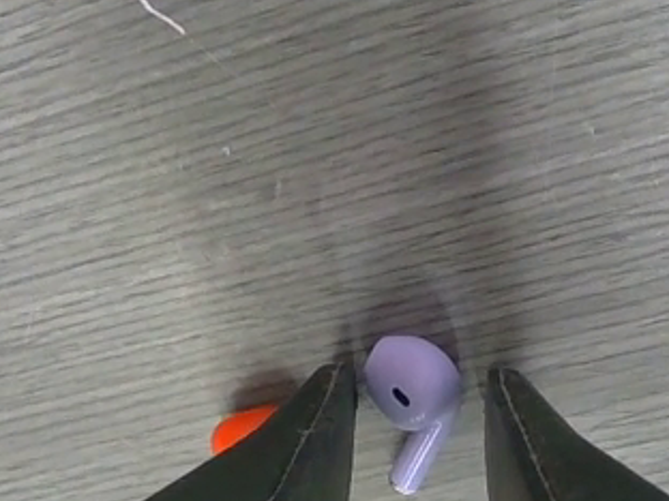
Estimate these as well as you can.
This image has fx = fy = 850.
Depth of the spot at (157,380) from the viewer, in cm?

15.8 cm or so.

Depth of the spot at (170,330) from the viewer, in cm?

15.3 cm or so.

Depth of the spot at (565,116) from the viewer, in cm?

12.5 cm or so.

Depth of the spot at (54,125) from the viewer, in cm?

14.0 cm or so.

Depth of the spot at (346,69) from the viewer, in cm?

12.8 cm or so.

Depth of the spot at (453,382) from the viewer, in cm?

14.4 cm or so.

